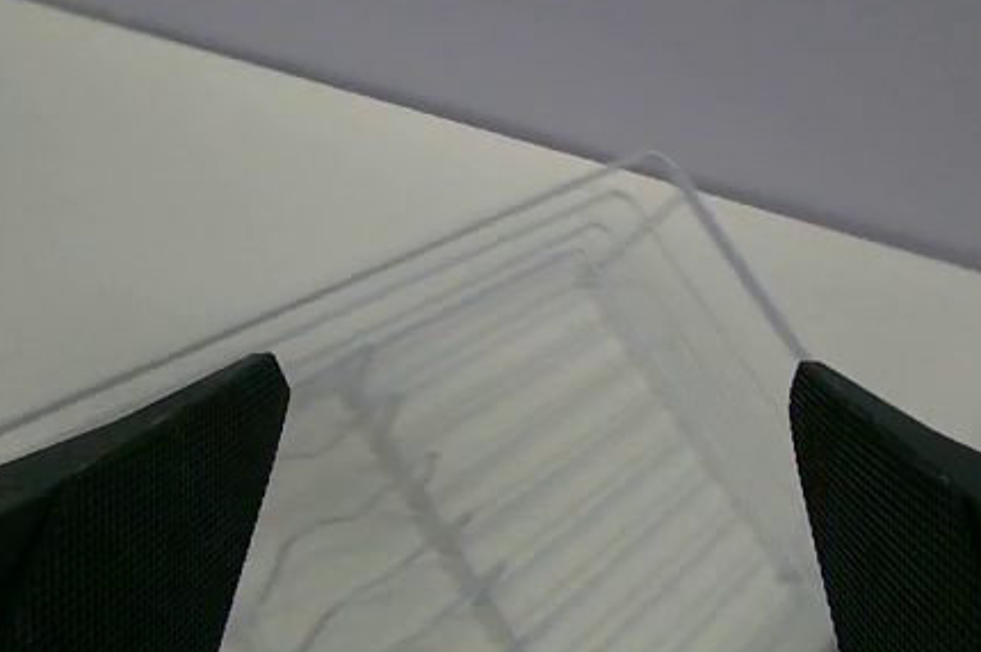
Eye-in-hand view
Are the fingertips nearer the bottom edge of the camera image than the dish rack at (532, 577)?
no
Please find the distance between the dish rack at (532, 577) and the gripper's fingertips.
15.0 in
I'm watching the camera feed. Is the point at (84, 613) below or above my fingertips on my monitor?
below
